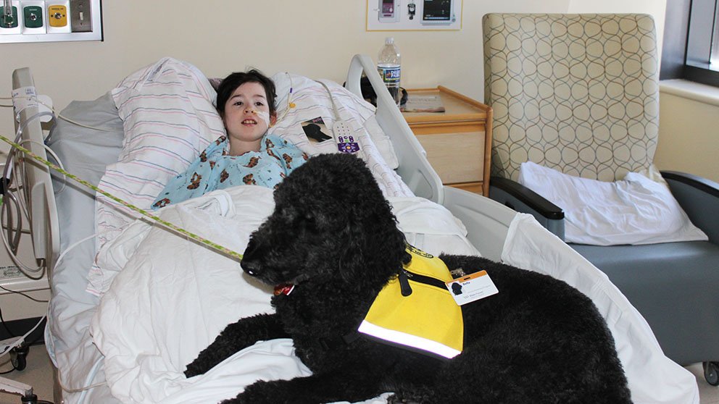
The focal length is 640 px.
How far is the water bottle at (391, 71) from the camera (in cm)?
287.7
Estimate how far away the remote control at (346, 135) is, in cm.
243.4
